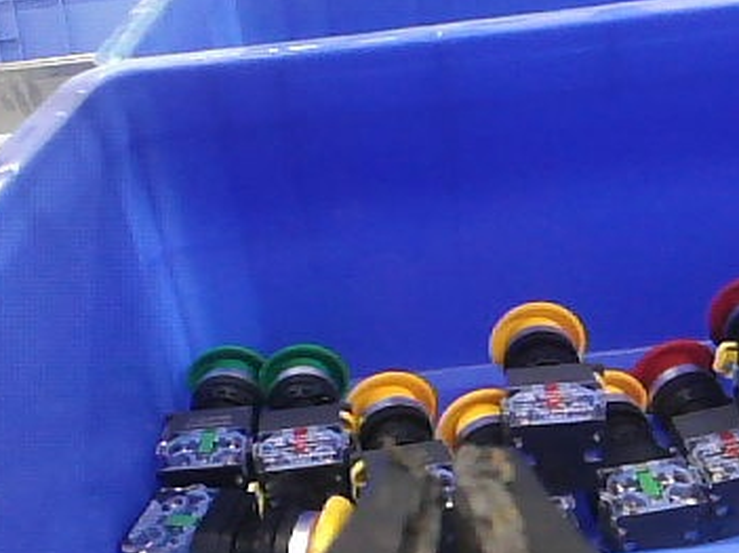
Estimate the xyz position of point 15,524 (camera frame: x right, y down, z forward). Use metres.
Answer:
(-0.093, 0.066, 0.282)

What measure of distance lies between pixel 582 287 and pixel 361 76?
0.440ft

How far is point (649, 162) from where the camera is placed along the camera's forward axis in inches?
16.80

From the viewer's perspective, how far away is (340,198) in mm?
434

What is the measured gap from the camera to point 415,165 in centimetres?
42.8

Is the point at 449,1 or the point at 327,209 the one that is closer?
the point at 327,209

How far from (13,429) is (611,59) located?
0.851ft

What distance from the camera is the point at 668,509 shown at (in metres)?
0.345

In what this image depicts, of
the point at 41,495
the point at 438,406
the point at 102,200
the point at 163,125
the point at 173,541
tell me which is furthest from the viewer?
the point at 438,406

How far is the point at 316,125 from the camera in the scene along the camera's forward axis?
0.421m

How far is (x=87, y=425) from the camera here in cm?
34.3

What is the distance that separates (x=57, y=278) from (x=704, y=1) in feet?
0.863

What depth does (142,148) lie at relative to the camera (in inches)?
16.51

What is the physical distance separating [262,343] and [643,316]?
0.171 m

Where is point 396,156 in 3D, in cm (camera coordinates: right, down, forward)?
(1.1, -4.9, 42.6)

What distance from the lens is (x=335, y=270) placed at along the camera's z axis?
448 mm

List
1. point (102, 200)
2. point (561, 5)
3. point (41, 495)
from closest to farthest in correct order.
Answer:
point (41, 495)
point (102, 200)
point (561, 5)

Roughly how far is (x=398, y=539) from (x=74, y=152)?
305mm

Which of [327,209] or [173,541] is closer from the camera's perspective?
[173,541]

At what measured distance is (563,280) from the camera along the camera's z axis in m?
0.451

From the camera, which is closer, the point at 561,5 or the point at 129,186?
the point at 129,186

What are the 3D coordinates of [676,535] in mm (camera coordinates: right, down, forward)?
(105, 88, 348)
